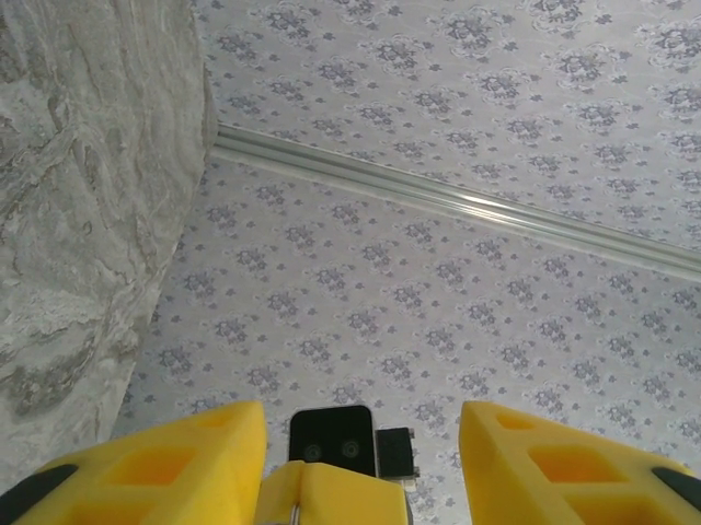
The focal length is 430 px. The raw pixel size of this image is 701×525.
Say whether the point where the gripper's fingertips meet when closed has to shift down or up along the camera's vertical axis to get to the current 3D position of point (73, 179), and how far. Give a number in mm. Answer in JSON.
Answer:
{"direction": "up", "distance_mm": 98}

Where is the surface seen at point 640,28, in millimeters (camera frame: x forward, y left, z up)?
(410, -274, 226)

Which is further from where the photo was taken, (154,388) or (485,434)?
(154,388)

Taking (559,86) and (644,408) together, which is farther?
(644,408)

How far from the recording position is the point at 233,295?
66.3cm

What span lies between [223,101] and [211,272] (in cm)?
26.2

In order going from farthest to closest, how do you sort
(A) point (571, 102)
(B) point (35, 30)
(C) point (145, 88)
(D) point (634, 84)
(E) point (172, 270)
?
1. (E) point (172, 270)
2. (A) point (571, 102)
3. (D) point (634, 84)
4. (C) point (145, 88)
5. (B) point (35, 30)

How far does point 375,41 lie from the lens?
0.49 meters

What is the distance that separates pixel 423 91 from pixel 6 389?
518 millimetres

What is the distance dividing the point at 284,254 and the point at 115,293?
0.29 metres

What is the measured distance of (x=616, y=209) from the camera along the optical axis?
71.6 cm

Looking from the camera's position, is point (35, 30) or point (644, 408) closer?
point (35, 30)

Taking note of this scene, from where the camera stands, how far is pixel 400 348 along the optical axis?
0.68 meters

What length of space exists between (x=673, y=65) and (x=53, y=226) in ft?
1.94

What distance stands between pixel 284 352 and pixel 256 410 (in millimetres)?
582

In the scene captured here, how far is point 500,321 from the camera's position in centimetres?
72.5

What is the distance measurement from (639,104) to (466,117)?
20.0cm

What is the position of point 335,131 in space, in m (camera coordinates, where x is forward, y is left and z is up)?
(0.668, 0.031, 0.204)

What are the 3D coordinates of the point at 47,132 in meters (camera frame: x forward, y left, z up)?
(0.280, 0.203, 0.086)

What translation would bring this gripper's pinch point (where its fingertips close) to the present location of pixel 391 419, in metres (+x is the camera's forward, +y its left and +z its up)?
(0.555, -0.053, -0.201)

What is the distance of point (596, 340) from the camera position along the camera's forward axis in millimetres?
746

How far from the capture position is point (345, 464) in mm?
195

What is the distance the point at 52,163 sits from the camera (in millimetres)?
291

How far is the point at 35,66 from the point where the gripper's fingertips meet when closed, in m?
0.29

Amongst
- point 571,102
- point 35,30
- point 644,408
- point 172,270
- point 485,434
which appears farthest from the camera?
point 644,408

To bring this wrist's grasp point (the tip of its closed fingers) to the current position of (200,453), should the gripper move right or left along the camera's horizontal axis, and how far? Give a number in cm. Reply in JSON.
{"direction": "left", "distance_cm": 2.6}

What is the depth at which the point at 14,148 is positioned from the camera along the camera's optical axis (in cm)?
25.5
